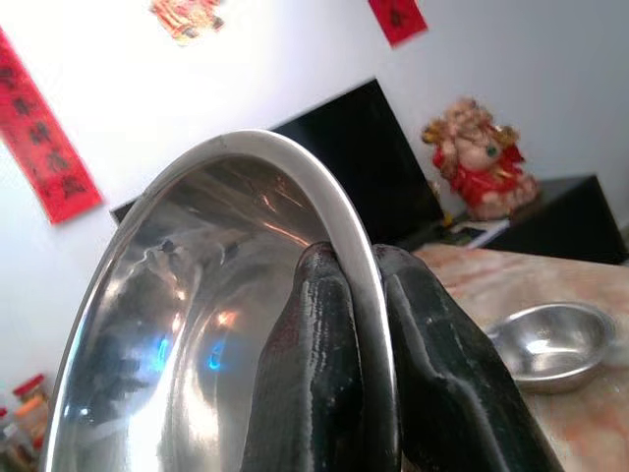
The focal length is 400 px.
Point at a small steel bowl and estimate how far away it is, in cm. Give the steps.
Location: (545, 344)
Edge pixels: (537, 306), (583, 383)
Size in pixels = √((583 - 537)² + (383 - 306)²) = 90 px
True size ≈ 8.6 cm
Distance = focal length · true size / size in pixels = 400 · 8.6 / 90 = 38.2 cm
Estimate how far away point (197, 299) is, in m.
0.17
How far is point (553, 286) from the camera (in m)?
0.54
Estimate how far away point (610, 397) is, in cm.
32.8
